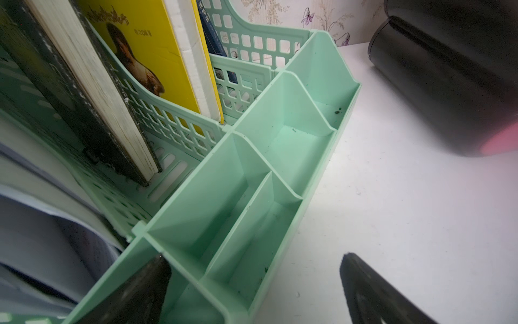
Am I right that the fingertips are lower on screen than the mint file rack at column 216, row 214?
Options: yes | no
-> yes
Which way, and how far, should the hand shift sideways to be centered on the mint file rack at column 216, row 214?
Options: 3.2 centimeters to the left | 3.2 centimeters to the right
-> 3.2 centimeters to the left
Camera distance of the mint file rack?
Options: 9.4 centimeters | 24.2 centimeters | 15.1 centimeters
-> 15.1 centimeters
